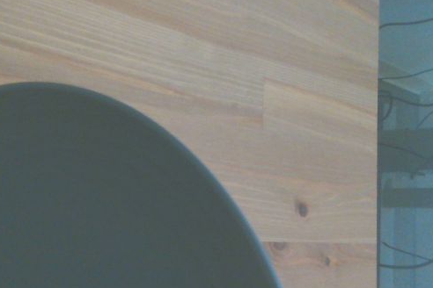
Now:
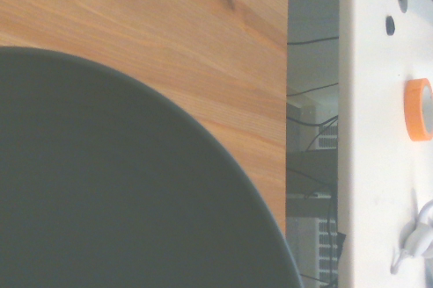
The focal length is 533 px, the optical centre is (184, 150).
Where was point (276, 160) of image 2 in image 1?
[366, 127]
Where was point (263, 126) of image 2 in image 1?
[351, 94]
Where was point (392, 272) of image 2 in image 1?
out of view
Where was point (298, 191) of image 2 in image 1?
[400, 169]
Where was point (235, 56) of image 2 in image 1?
[320, 25]
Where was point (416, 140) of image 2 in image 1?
out of view
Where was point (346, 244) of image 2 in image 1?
out of view
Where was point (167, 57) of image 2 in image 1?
[250, 26]
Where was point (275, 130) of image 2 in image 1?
[364, 98]
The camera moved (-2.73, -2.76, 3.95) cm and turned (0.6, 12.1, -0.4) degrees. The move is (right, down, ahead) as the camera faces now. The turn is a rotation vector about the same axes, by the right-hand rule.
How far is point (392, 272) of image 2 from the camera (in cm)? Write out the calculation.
Same point in image 1: out of view, so can't triangulate
Estimated depth ≈ 80.7 cm
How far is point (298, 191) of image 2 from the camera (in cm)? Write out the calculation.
Same point in image 1: (400, 169)
Lens distortion: small
With the camera's turn undone = (400, 169) rotated by (-0.6, -12.1, 0.4) degrees = (278, 174)
Shift in x = 278 - 298 = -20 px
Pixels from centre = 278 - 184 = 94 px
Depth = (focal length * move right - pixels from centre * move ahead) / shift = (533 * (-2.73) - 94 * 3.95) / (-20) = (-1455.09 - 371.3) / (-20) = -1826.39 / (-20) = 91.3 cm
